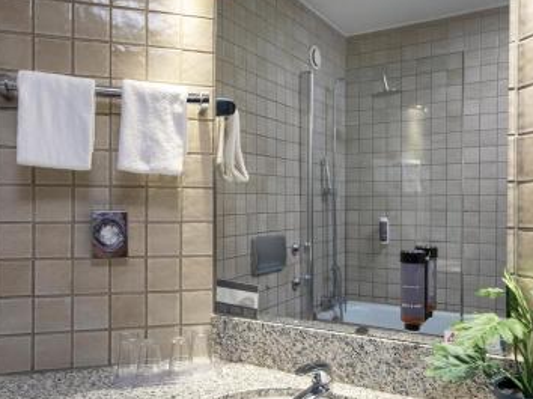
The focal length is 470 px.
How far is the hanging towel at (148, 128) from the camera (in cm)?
122.5
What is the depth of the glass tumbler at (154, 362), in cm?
126.3
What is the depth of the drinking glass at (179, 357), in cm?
128.7
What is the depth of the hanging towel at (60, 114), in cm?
116.7
